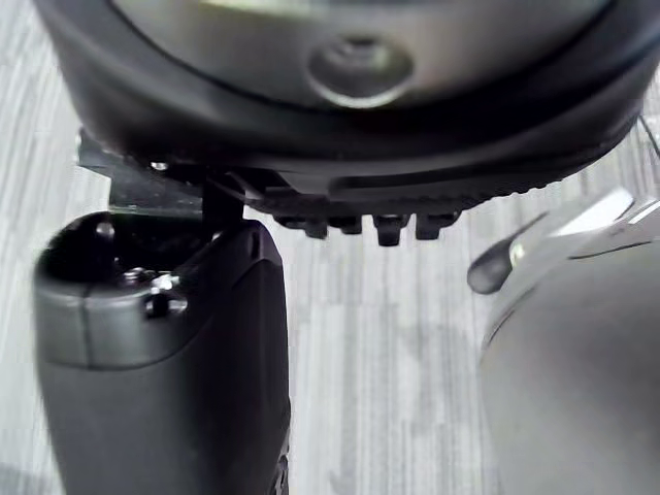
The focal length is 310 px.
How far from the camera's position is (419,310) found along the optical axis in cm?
60.6

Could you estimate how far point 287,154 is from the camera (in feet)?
0.179

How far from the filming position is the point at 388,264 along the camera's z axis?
62.4 centimetres

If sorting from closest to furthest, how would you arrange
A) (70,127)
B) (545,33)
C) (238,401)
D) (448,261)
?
(545,33) < (238,401) < (448,261) < (70,127)

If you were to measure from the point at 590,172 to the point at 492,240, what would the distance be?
209 millimetres

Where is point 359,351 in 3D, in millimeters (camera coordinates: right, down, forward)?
(47, 202, 636)

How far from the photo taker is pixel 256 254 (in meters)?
0.074

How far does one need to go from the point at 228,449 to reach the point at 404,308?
1.899ft

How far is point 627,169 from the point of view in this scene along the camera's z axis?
21.42 inches

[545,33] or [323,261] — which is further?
[323,261]

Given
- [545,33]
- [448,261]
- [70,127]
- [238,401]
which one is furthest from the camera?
[70,127]

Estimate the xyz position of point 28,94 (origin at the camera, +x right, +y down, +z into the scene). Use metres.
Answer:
(-0.918, -0.472, 0.894)

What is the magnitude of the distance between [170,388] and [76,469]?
2.4 cm

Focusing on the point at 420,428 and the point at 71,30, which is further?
the point at 420,428

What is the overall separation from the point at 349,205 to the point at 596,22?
0.053 m

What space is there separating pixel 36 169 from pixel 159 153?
1194mm

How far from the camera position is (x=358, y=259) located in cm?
64.1

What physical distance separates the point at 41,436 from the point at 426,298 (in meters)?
0.930

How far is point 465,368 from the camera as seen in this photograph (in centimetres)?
58.2

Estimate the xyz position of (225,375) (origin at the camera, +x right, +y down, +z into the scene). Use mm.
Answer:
(-21, 24, 59)

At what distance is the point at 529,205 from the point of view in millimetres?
569

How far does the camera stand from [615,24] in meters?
0.041

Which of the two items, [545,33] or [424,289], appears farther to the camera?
[424,289]
